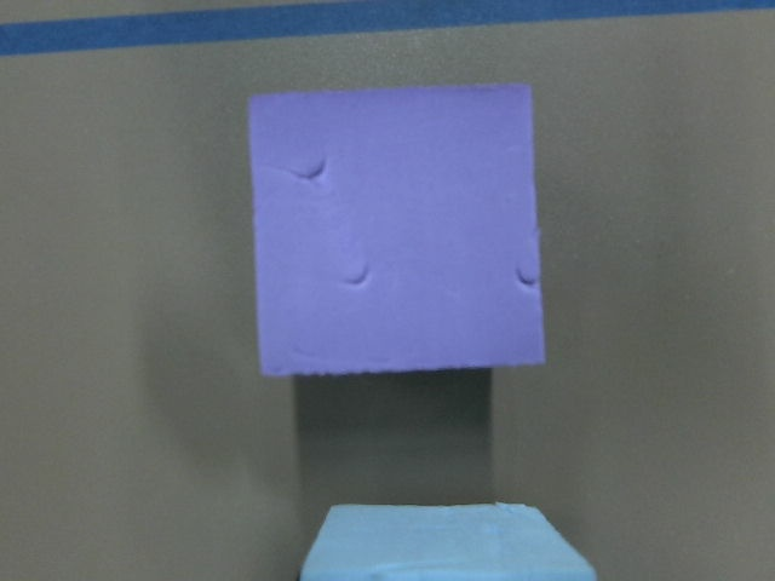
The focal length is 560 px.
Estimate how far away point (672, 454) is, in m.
0.180
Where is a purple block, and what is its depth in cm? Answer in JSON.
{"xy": [396, 226], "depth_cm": 11.9}
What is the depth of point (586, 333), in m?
0.180
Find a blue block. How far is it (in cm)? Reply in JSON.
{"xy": [477, 541], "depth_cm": 14.0}
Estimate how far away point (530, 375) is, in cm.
18.0
